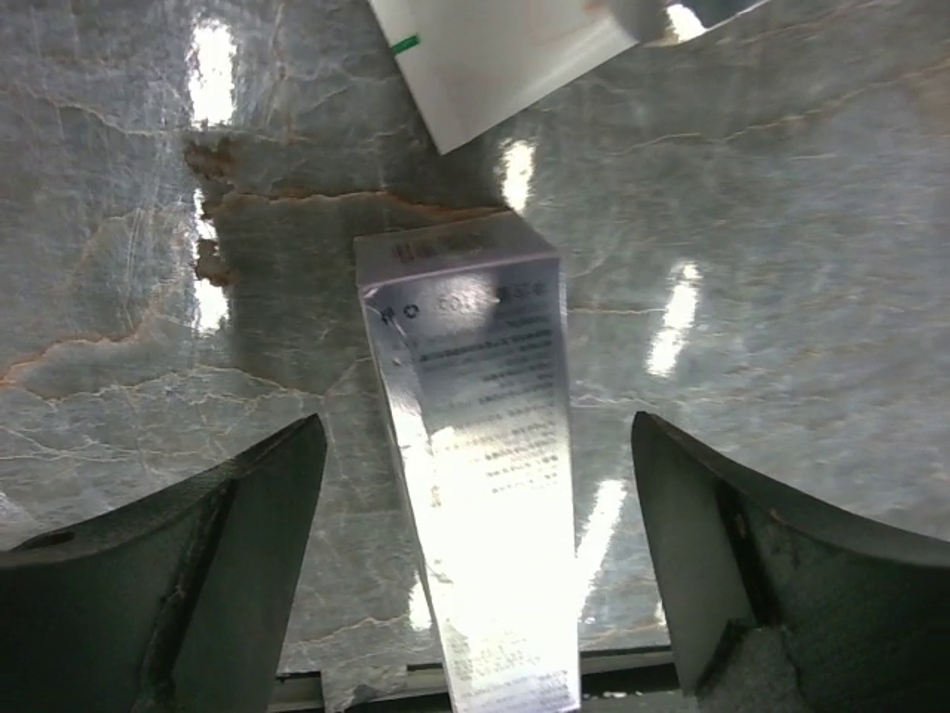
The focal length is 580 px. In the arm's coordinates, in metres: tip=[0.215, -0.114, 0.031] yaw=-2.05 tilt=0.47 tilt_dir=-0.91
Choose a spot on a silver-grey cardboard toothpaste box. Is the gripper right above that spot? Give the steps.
Silver-grey cardboard toothpaste box: pixel (460, 297)
Going straight down, the gripper lands at: (476, 431)
Gap right in the picture ≈ -0.005 m
Gap up in the picture ≈ 0.040 m
Picture right, in the arm's axes = (cos(yaw), sin(yaw)) = (cos(-2.05), sin(-2.05)) = (-0.461, -0.887)
Picture up, in the arm's axes = (-sin(yaw), cos(yaw)) = (0.887, -0.461)
Move = gap right · picture right + gap up · picture up = -0.005 · (-0.461, -0.887) + 0.040 · (0.887, -0.461) = (0.038, -0.014) m
Target = tip + move = (0.215, -0.114) + (0.038, -0.014) = (0.253, -0.128) m
Distance to move = √(0.038² + (-0.014)²) = 0.040 m
Lined up (within 0.02 m)? 0.040 ≥ 0.02, so no
